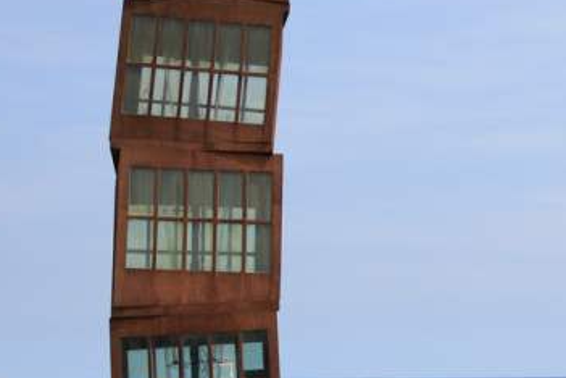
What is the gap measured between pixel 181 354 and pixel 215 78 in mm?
4119

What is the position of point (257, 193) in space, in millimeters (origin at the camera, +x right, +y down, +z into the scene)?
(-383, 59, 22255)

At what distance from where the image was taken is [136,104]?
22.1m

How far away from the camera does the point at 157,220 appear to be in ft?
71.7

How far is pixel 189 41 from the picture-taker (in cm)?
2224

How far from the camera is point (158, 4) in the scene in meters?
22.1

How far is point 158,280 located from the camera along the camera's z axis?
21.7 meters

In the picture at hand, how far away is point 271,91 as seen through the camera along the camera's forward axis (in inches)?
882

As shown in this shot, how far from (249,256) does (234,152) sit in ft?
5.10

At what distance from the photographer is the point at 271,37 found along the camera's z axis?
22470 mm

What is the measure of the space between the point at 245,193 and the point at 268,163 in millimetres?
569

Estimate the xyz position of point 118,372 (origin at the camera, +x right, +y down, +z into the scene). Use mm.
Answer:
(-2345, 2619, 21529)

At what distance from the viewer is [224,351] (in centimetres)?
2181

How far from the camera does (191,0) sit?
22.2 metres

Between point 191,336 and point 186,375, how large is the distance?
0.56m

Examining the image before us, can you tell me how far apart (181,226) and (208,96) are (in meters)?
2.01

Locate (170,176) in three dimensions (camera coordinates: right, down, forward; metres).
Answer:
(-1.65, -0.18, 21.90)

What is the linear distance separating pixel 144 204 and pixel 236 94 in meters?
2.16
